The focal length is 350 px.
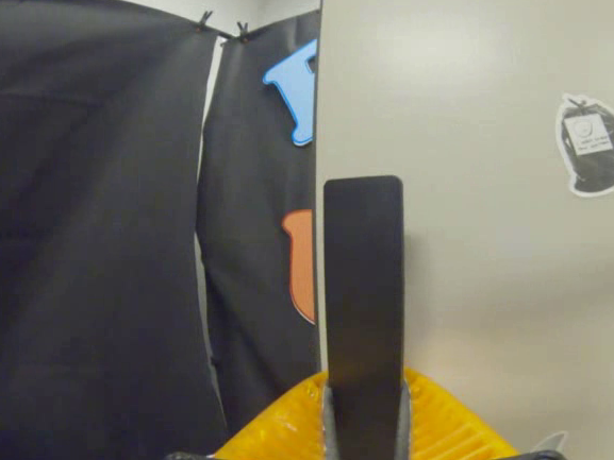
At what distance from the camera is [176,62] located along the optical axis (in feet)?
2.807

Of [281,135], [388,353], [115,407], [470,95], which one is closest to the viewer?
[388,353]

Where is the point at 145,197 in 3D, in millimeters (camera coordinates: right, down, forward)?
(-414, -96, 797)

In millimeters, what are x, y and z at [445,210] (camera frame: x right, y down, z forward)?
(70, -12, 163)

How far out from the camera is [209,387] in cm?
88.8

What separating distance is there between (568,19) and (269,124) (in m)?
0.831

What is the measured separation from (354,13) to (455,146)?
0.150 meters

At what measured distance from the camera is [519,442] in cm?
12.6

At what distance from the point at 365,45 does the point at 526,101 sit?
0.379 ft

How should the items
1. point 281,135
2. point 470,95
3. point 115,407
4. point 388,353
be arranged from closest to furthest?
point 388,353 → point 470,95 → point 115,407 → point 281,135

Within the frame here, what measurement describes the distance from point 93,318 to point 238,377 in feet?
1.577

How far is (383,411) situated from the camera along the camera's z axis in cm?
11.2

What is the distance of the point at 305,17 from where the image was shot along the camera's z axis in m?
0.856

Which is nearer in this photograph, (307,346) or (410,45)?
(410,45)

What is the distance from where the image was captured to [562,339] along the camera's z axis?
0.127 metres

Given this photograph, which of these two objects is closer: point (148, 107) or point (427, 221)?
point (427, 221)

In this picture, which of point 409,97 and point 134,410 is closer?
point 409,97

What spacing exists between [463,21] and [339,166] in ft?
0.459

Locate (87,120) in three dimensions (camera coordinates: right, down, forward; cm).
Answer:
(-56.9, -31.3, 69.5)

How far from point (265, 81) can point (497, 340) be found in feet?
3.171

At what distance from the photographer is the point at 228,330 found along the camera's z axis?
94.1cm

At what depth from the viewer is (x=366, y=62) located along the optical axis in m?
0.197

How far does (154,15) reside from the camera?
77.1cm
